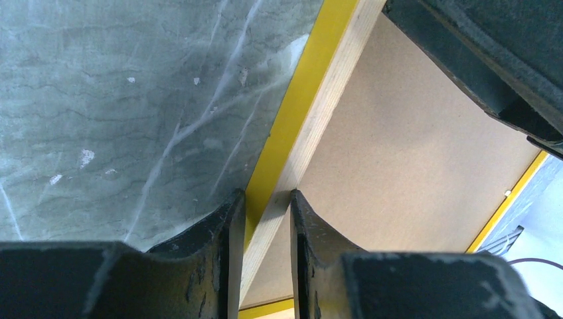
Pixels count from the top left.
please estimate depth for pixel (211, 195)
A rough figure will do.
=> 143 millimetres
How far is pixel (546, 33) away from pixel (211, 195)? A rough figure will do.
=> 133 millimetres
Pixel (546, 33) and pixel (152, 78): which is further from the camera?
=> pixel (152, 78)
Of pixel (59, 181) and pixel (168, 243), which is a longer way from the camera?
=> pixel (59, 181)
